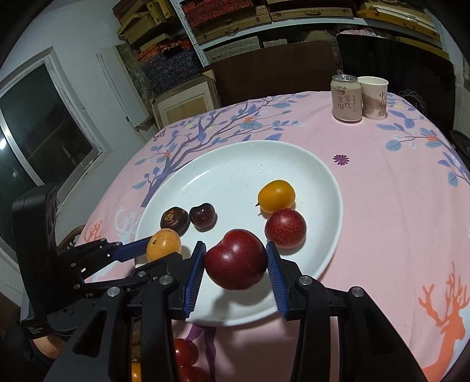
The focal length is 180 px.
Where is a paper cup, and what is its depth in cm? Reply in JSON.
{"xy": [374, 97], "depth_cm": 23.1}
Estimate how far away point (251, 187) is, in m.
0.25
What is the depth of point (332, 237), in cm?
13.5
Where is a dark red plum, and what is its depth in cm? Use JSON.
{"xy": [236, 259], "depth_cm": 9.8}
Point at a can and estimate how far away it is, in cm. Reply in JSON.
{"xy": [346, 98], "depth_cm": 25.4}
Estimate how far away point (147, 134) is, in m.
1.42
